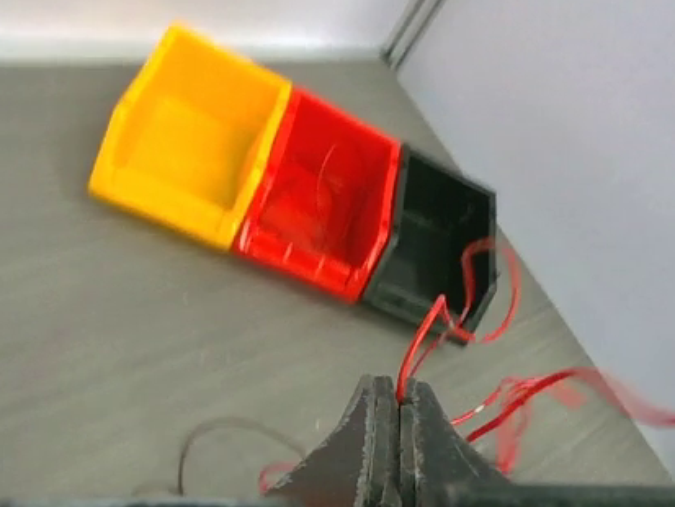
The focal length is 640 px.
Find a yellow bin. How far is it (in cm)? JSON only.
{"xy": [187, 146], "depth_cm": 61.8}
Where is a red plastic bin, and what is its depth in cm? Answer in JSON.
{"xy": [317, 224], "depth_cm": 65.8}
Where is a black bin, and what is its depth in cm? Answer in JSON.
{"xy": [445, 211], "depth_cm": 73.4}
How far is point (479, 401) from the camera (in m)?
0.644
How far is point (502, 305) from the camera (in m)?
0.741
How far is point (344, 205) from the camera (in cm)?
68.8
